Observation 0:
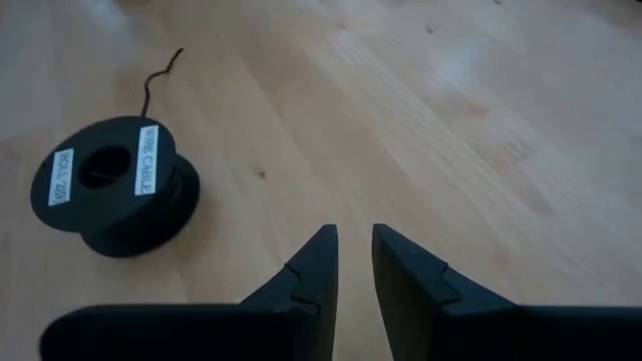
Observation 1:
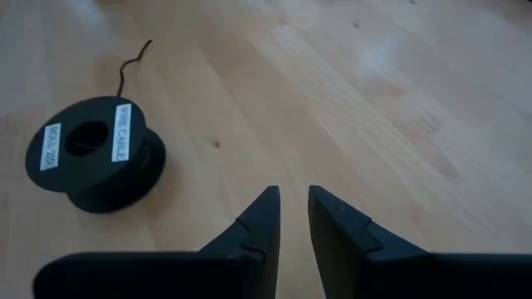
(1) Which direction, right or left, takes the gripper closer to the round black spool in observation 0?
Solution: left
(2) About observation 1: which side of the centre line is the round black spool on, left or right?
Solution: left
